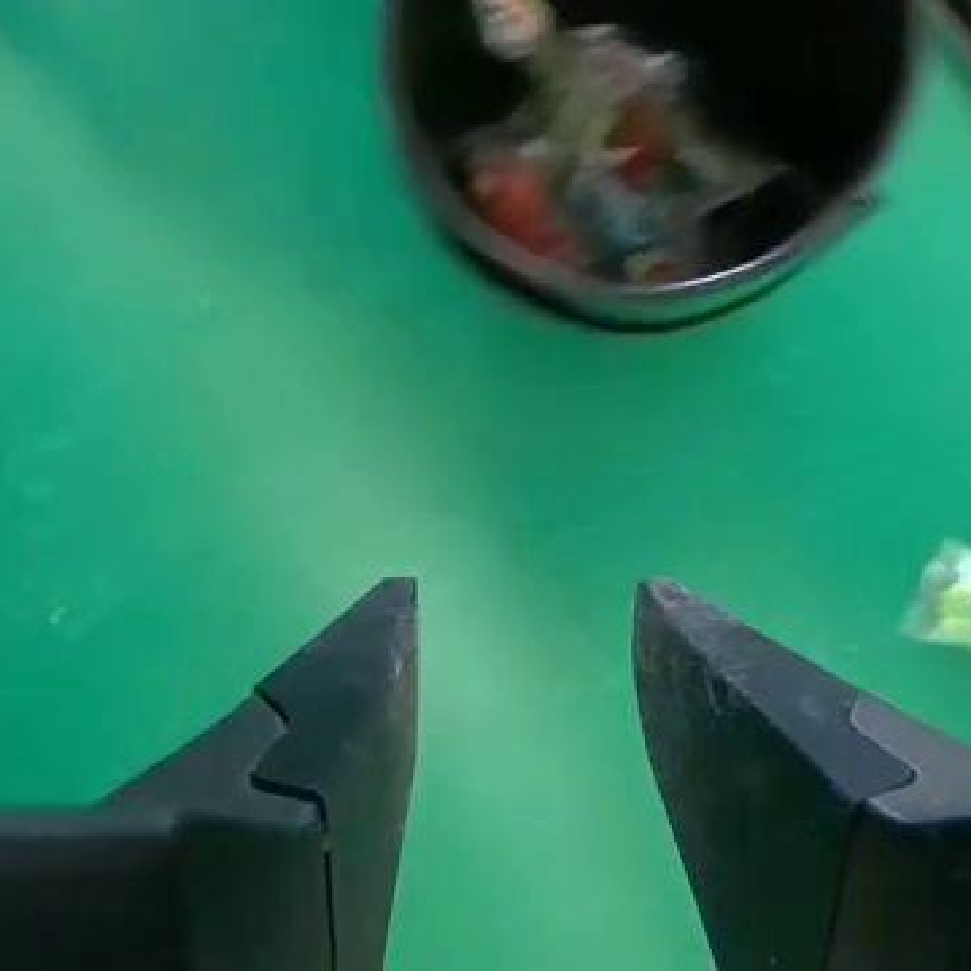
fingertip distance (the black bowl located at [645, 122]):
10.8 in
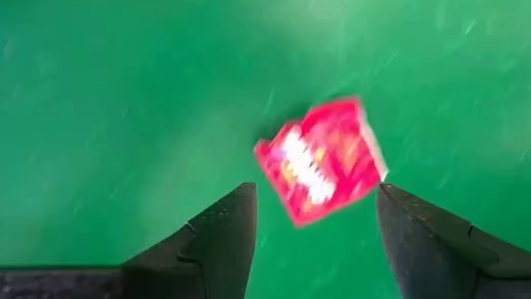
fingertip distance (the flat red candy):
4.3 in
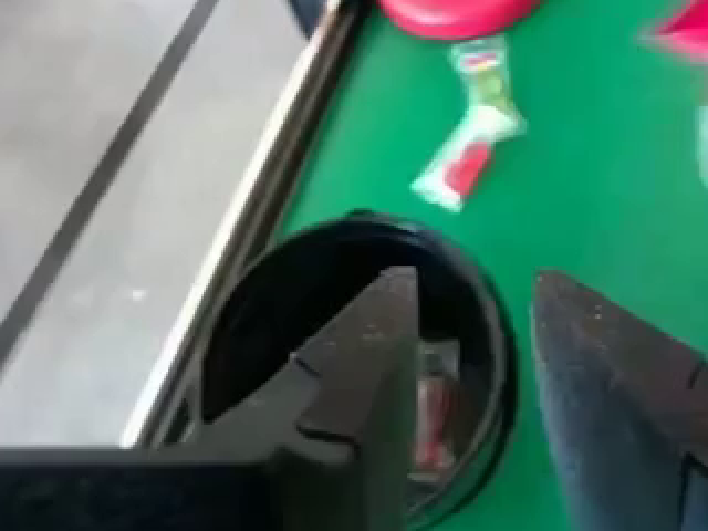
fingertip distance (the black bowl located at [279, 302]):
11.2 in
